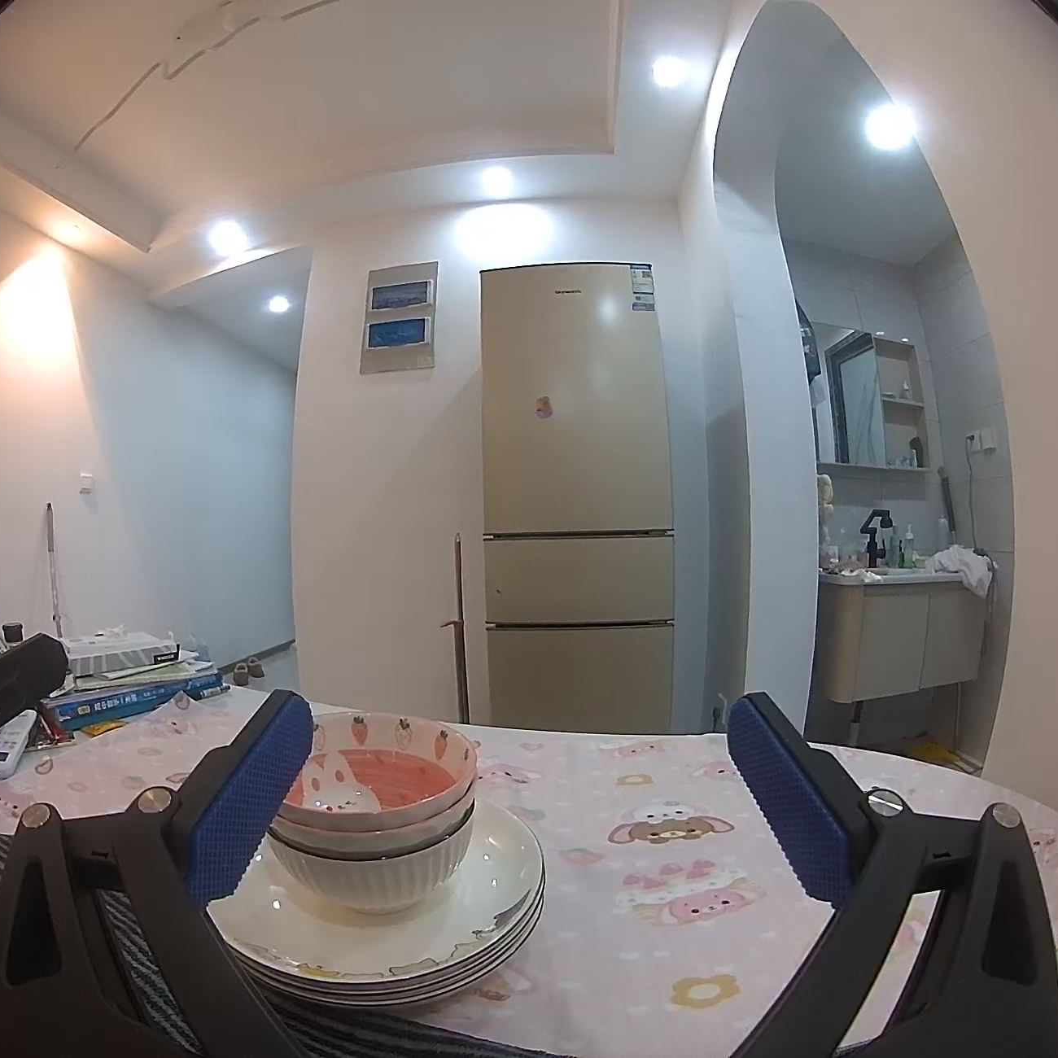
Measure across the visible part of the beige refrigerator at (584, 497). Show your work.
True size ≈ 50.9 cm
Endpoints: (484, 499), (670, 497)
Size in the image = sqrt((670 - 484)^2 + (499 - 497)^2) = 186 px
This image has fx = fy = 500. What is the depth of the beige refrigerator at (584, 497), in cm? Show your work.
Distance = focal length * true size / size in the image = 500 * 50.9 / 186 = 136.8 cm
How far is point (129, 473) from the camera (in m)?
2.148
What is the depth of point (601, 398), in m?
1.325
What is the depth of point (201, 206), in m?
1.650
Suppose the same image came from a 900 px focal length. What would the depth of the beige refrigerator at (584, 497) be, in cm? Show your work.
Distance = focal length * true size / size in the image = 900 * 50.9 / 186 = 246.3 cm
